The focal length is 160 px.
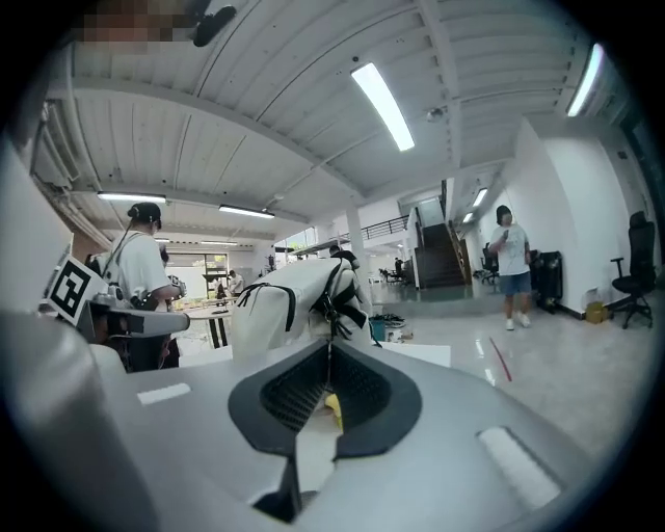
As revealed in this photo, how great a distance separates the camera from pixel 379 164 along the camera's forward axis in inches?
96.93

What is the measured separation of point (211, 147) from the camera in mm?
1473

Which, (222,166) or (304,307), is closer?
(304,307)

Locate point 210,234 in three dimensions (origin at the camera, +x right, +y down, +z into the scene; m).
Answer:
(-3.468, -0.848, 3.821)

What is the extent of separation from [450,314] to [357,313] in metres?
3.408

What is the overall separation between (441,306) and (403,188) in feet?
8.280

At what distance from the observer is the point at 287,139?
5.522ft

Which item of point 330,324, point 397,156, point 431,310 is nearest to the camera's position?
point 330,324

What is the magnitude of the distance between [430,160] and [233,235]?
16.769 feet

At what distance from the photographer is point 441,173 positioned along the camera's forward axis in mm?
2351

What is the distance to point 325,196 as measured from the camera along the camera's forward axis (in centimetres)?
341.1

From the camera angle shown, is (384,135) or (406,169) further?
(406,169)

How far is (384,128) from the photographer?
165.0 centimetres

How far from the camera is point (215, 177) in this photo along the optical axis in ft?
6.767

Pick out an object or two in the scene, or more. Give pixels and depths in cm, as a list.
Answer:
- bag (286,307): 25.9 cm

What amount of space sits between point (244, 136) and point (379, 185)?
272.5cm

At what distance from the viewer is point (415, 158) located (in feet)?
7.413

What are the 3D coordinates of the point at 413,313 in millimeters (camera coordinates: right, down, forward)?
(1810, 1095, 3143)
